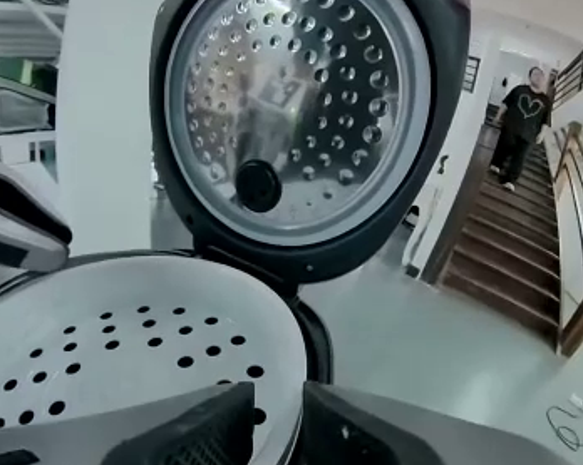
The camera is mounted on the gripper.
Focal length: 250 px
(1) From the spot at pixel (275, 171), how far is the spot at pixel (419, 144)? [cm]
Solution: 11.0 centimeters
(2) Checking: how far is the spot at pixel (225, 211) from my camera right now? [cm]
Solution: 23.9 centimeters
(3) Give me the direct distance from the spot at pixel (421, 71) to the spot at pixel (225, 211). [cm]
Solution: 19.2 centimeters
